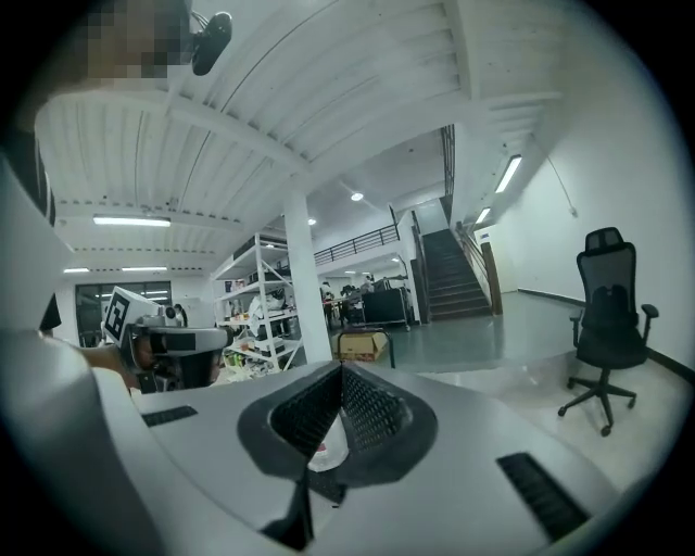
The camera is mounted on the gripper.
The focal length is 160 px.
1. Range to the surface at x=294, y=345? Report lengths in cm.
Close to 201.1 centimetres.
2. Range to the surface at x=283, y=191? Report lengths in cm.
Close to 220.6 centimetres.
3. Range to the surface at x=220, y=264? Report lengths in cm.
Close to 417.3 centimetres.
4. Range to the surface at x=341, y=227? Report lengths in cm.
Close to 915.5 centimetres.
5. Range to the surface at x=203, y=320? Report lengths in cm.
Close to 461.7 centimetres.
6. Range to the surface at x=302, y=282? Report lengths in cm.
Close to 199.6 centimetres.
